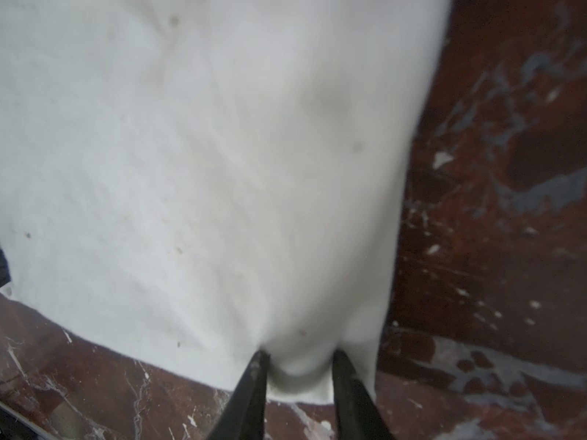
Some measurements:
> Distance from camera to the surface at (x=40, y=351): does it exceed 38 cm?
no
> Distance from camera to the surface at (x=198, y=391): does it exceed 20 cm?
no
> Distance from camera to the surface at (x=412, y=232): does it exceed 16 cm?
no
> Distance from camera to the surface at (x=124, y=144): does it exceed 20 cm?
no
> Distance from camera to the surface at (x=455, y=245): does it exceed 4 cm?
yes
